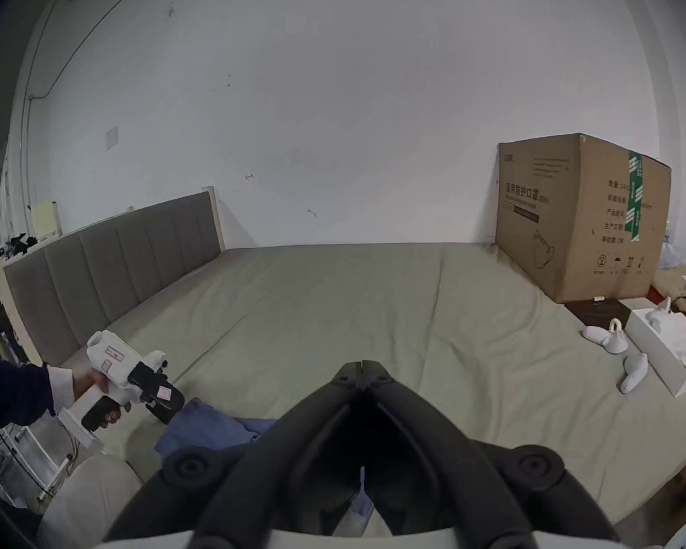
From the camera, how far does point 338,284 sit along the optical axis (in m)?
0.813

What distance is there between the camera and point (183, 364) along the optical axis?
0.495 metres

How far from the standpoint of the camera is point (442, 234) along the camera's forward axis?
1141 millimetres

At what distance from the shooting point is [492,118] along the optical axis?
85.5 cm

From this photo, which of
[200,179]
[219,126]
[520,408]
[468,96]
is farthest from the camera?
[200,179]

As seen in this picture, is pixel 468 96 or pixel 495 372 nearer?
pixel 495 372

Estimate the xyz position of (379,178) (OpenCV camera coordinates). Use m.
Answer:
(0.169, -0.449, 1.094)

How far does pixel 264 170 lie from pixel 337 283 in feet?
2.545

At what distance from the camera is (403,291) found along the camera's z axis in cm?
73.3

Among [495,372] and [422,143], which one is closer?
[495,372]

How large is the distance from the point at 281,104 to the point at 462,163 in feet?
3.029

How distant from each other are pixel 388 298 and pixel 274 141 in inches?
37.89

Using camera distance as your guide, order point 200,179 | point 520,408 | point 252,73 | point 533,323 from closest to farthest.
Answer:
point 520,408 → point 533,323 → point 252,73 → point 200,179

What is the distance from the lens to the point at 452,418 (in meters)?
0.330

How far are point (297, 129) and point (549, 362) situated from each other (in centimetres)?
130.4

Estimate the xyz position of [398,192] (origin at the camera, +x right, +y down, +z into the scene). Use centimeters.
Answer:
(26.0, -38.4, 110.4)

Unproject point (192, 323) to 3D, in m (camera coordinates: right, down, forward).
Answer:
(-0.451, 0.151, 0.654)

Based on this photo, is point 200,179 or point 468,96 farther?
point 200,179

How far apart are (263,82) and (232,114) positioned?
0.794ft

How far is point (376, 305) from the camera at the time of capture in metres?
0.672

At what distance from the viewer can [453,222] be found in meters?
1.107

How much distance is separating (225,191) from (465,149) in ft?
4.183

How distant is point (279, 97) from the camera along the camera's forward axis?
1.005 meters
